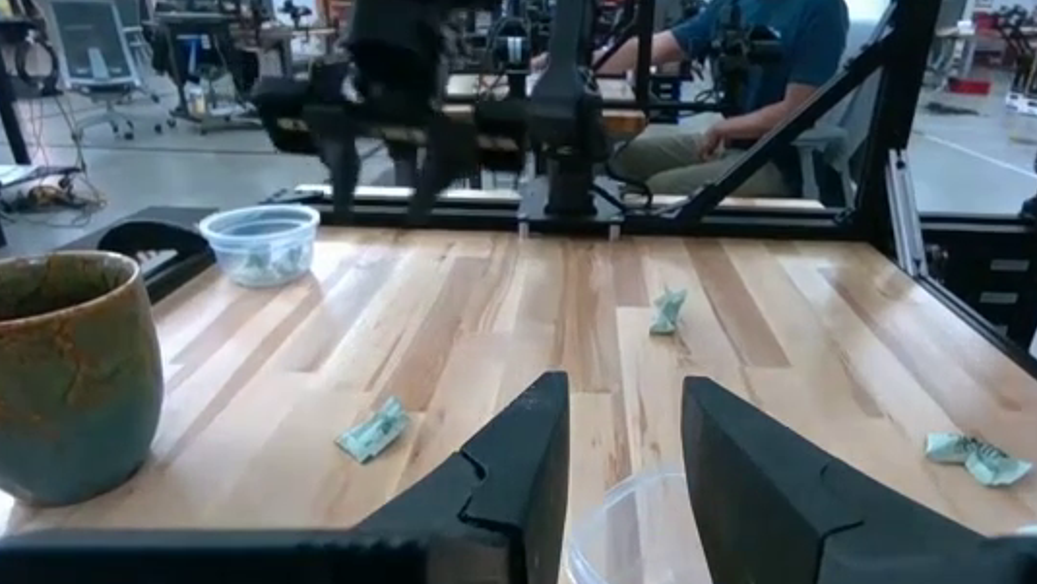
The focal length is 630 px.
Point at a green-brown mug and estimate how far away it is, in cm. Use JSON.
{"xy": [57, 361], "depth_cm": 28.5}
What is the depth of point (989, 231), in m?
0.718
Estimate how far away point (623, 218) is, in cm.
73.8
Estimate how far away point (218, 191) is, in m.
3.285
